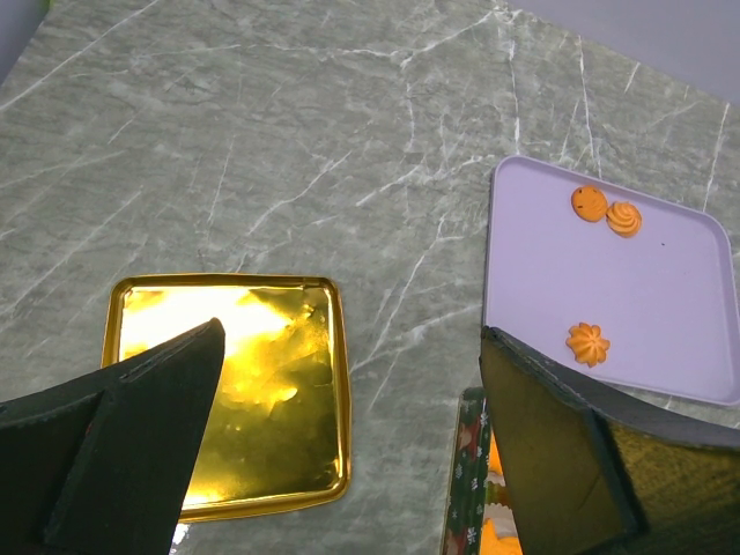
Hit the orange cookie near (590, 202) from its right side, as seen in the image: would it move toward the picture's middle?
Yes.
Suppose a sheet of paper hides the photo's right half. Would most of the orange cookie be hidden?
Yes.
